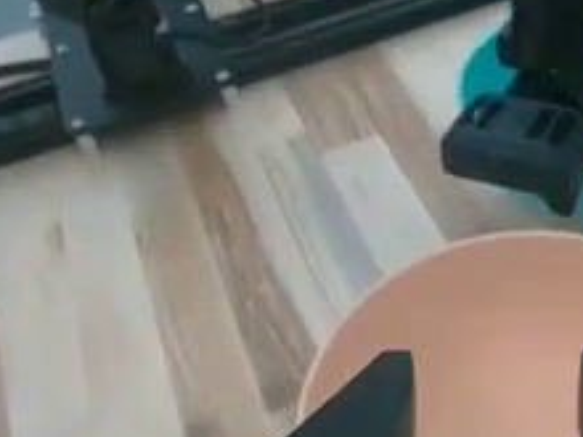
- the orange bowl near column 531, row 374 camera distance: 370 mm
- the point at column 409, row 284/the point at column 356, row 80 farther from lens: the point at column 356, row 80
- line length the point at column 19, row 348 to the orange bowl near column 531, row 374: 303 mm
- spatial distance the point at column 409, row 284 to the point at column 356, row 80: 315 mm
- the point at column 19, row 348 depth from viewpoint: 523 mm
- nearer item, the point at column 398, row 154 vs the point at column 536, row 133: the point at column 536, row 133
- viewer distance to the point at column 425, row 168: 560 mm
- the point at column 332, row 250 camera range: 527 mm
